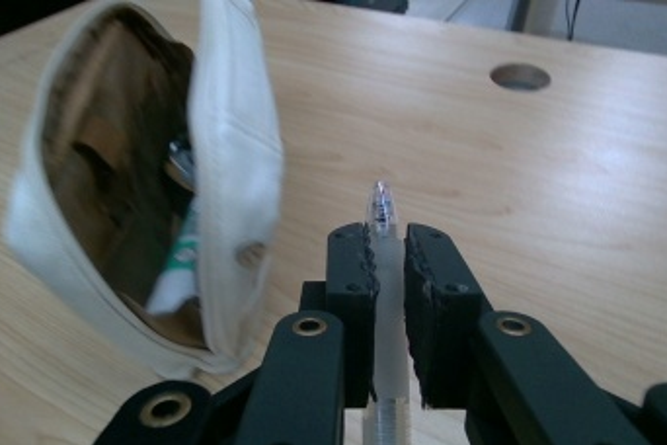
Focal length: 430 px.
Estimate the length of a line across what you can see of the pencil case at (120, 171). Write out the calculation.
Real size ≈ 8.7 cm
Opposite edges: (23, 154), (278, 201)
Size in the image = sqrt((278 - 23)^2 + (201 - 154)^2) = 259 px
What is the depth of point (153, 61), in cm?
26.7
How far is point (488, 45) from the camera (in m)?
0.402
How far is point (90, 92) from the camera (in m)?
0.189
